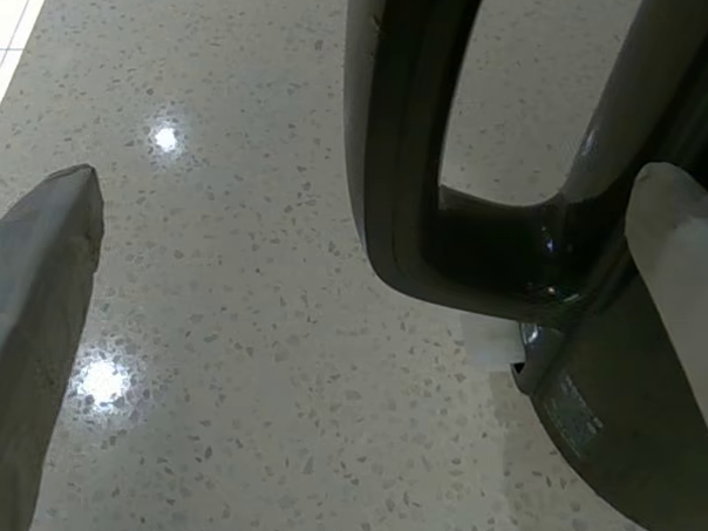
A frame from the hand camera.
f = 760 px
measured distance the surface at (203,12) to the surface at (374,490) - 0.249 metres
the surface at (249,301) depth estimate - 0.297 metres
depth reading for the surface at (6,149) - 0.337 metres
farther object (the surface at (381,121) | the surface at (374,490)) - The surface at (374,490)
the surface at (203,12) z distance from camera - 0.379 metres
